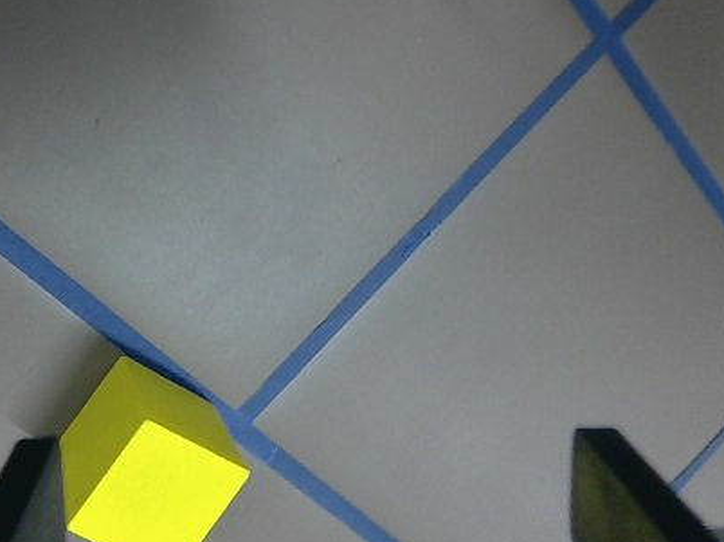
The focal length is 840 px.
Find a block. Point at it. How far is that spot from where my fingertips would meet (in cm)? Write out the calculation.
Where the fingertips would meet: pixel (310, 450), depth ≈ 16.0 cm
Block: pixel (155, 470), depth ≈ 31.0 cm
Forward = object depth − fingertip depth = 31.0 − 16.0 = 15.0 cm
Right of the fingertips ≈ -4.6 cm
Down from the fingertips ≈ 6.1 cm
Total distance = √(forward² + right² + down²) = √(15.0² + (-4.6)² + 6.1²) = 16.8 cm
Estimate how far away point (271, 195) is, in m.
0.354
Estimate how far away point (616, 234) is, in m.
0.409
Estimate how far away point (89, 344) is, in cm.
33.8
